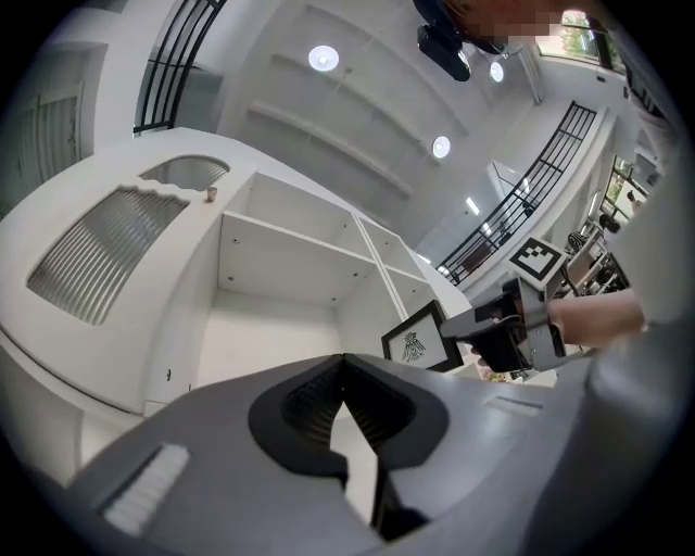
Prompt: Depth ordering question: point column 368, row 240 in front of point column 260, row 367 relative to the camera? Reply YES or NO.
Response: NO

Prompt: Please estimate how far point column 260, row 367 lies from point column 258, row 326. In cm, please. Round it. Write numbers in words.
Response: Eleven centimetres

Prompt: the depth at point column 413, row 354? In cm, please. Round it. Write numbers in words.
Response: Twenty-four centimetres

